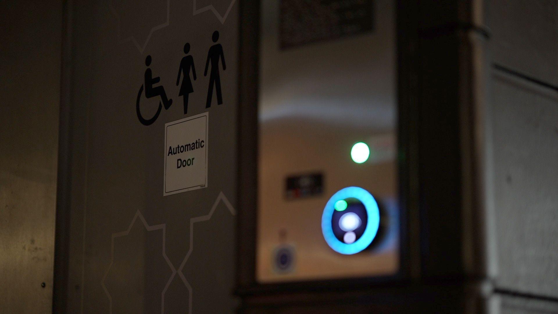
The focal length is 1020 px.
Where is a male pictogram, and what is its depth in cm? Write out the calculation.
Position in the image: (215, 70)
Edges: (209, 107), (216, 30)
Size in the image = √((216 - 209)² + (107 - 30)²) = 77 px
Real size ≈ 10.9 cm
Distance = focal length × real size / size in the image = 1020 × 10.9 / 77 = 144.4 cm
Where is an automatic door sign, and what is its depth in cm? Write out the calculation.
Position in the image: (186, 154)
Edges: (180, 192), (192, 116)
Size in the image = √((192 - 180)² + (192 - 116)²) = 77 px
Real size ≈ 11.0 cm
Distance = focal length × real size / size in the image = 1020 × 11.0 / 77 = 145.7 cm
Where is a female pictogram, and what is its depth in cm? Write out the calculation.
Position in the image: (186, 74)
Edges: (184, 114), (187, 42)
Size in the image = √((187 - 184)² + (114 - 42)²) = 72 px
Real size ≈ 10.5 cm
Distance = focal length × real size / size in the image = 1020 × 10.5 / 72 = 148.8 cm
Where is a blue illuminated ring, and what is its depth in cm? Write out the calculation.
Position in the image: (369, 224)
Edges: (340, 252), (362, 188)
Size in the image = √((362 - 340)² + (252 - 188)²) = 68 px
Real size ≈ 7.0 cm
Distance = focal length × real size / size in the image = 1020 × 7.0 / 68 = 105.0 cm
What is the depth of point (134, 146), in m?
1.564
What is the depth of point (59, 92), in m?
1.698
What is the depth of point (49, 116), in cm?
169.7
